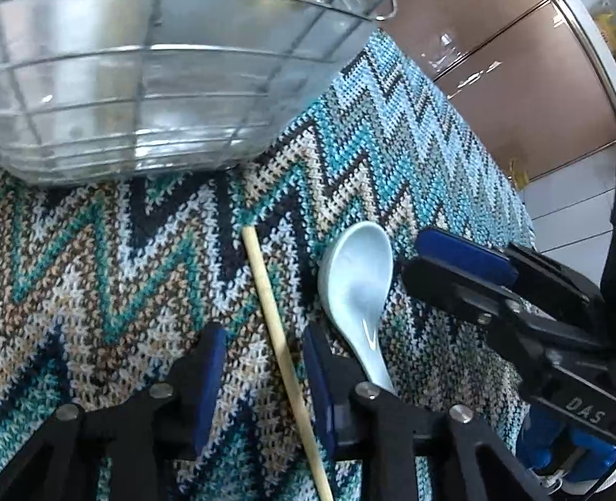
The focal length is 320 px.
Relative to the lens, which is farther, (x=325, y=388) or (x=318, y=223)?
(x=318, y=223)

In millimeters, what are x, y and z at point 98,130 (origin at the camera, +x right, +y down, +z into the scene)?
(-56, -33, 68)

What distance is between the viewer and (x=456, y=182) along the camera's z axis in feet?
0.772

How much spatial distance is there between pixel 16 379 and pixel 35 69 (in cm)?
9.9

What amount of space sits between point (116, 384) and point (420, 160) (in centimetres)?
22.2

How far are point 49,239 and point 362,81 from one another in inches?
8.35

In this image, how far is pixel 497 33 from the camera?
575 millimetres

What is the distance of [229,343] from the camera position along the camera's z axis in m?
0.115

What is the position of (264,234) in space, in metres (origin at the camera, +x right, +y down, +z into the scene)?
(-0.018, -0.007, 0.133)

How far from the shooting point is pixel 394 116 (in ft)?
0.689

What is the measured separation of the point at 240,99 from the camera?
0.083 m

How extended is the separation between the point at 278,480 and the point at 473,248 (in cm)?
14.2

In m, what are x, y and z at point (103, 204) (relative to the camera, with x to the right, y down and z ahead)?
(-0.075, -0.017, 0.099)

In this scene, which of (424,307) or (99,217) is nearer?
(99,217)

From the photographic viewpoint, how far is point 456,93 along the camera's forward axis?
0.784 meters

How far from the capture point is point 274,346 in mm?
124

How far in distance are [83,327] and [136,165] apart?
6.1 centimetres

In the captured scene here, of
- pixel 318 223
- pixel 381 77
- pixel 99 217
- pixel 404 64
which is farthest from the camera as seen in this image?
pixel 404 64

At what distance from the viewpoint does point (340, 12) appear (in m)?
0.057

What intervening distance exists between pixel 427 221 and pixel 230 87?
0.161 meters

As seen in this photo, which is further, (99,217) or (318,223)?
(318,223)

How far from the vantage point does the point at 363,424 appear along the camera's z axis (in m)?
0.074

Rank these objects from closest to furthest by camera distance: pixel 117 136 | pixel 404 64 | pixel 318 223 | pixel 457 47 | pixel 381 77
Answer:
pixel 117 136
pixel 318 223
pixel 381 77
pixel 404 64
pixel 457 47
